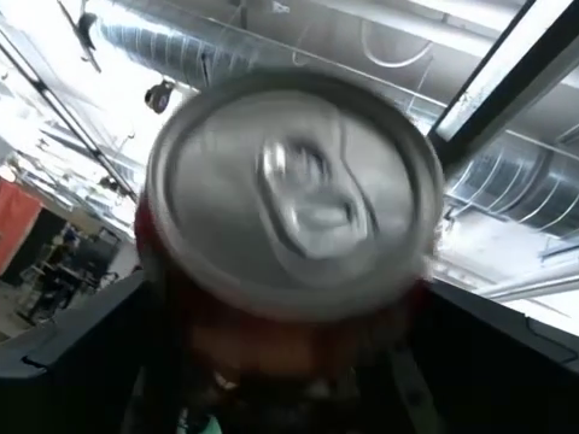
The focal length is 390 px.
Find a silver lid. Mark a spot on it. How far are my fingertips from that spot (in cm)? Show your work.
Where the fingertips would meet: at (278, 288), depth ≈ 11.0 cm
Silver lid: at (294, 194), depth ≈ 7.5 cm
Forward = object depth - fingertip depth = 7.5 - 11.0 = -3.5 cm
Right of the fingertips ≈ 0.0 cm
Down from the fingertips ≈ -2.4 cm
Total distance = √(forward² + right² + down²) = √((-3.5)² + 0.0² + (-2.4)²) = 4.2 cm
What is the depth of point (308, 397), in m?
0.08
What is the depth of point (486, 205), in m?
2.41
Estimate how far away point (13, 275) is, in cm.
527.3
